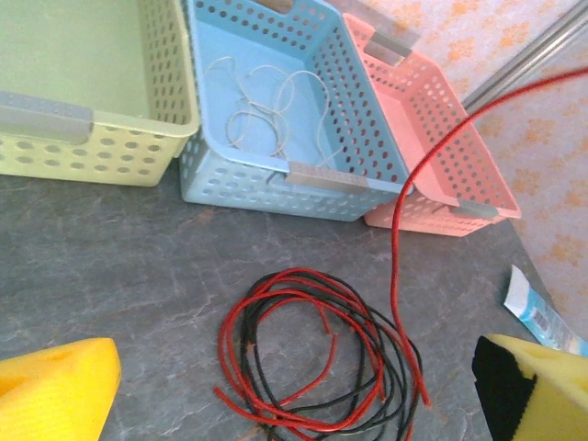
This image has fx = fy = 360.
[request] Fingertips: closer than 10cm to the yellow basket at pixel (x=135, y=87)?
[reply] No
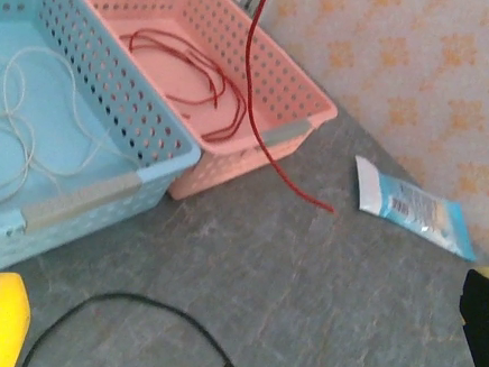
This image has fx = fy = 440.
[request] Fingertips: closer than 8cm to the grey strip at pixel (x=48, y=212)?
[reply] No
